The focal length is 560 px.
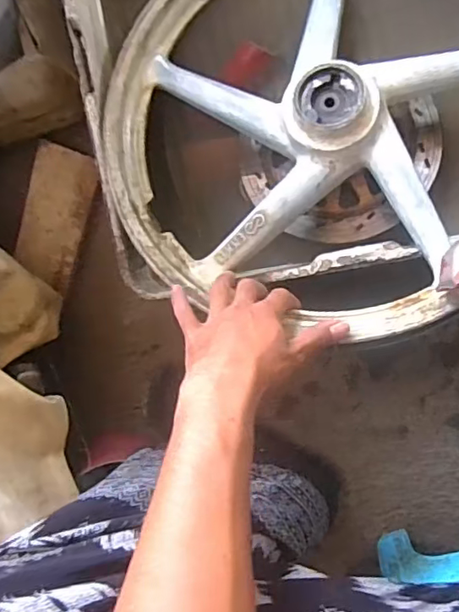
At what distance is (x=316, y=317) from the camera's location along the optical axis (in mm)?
509

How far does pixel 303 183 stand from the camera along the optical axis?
1.733 feet

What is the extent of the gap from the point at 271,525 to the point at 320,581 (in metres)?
0.123

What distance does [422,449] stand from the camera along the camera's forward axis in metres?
0.649

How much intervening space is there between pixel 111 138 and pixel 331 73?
22.6 centimetres

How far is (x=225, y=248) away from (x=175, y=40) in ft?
0.795

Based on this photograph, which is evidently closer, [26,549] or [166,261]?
[26,549]

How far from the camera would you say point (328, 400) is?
0.672 m

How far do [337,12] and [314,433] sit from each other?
1.521 ft

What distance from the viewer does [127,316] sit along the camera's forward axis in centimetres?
72.2

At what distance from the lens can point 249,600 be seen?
28.4 centimetres

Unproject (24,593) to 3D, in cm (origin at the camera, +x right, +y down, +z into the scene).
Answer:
(-10.2, 14.7, 29.3)

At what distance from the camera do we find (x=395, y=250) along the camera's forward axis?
52.7 cm

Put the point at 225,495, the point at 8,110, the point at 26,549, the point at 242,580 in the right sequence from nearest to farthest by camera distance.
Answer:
the point at 242,580, the point at 225,495, the point at 26,549, the point at 8,110

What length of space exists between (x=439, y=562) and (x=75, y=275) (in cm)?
53.7

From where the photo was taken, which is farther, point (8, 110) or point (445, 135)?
point (8, 110)

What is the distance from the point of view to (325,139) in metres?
0.510

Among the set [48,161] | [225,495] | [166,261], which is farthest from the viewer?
[48,161]

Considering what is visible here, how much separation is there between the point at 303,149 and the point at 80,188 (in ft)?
1.031

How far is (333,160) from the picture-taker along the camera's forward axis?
522mm

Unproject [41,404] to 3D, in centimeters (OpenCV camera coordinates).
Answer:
(-19.0, 10.4, 60.8)

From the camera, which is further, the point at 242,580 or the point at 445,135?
the point at 445,135

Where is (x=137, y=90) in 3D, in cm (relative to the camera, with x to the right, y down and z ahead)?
(-9.0, -22.0, 60.7)
